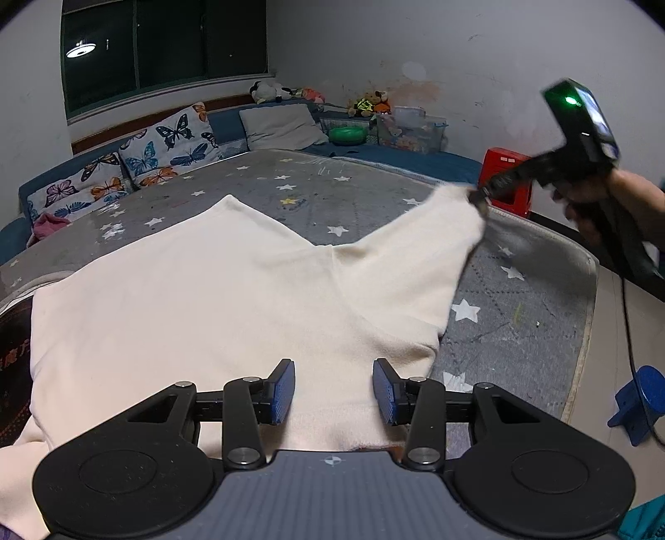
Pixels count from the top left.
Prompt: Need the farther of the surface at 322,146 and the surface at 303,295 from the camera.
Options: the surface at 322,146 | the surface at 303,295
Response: the surface at 322,146

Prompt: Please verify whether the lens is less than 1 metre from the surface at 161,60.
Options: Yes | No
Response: No

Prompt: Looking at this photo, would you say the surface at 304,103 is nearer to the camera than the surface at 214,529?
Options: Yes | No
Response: No

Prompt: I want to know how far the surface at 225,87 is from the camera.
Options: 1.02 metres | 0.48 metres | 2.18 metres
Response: 2.18 metres

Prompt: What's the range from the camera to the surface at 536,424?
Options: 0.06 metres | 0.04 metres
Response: 0.06 metres

